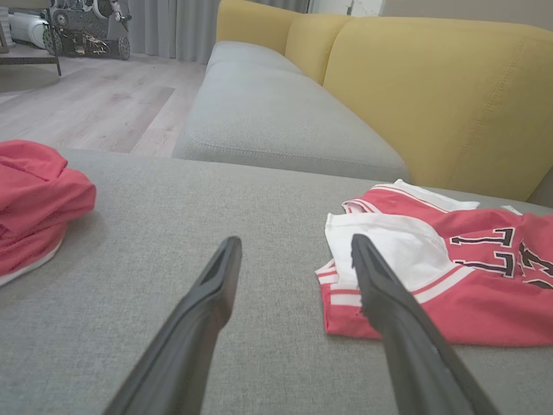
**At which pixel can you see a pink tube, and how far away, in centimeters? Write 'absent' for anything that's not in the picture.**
absent

**Point to any jersey, then give the depth in centimeters. Write 'absent' for anything that's not in the picture.**
column 478, row 300, 22.6 cm

